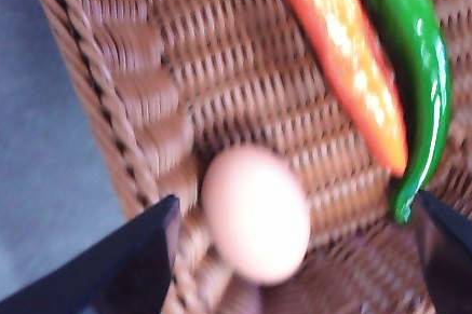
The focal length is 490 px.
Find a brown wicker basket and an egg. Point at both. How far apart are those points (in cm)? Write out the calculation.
Brown wicker basket: at (188, 55), depth ≈ 23.4 cm
Egg: at (255, 206), depth ≈ 20.1 cm
Offset across the image ≈ 7.3 cm
Depth offset = 23.4 - 20.1 = 3.3 cm
Total distance = sqrt(offset across the image^2 + depth offset^2) = sqrt(7.3^2 + 3.3^2) = 8.0 cm
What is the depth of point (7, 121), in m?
0.223
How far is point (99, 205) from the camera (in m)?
0.229
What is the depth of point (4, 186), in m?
0.220
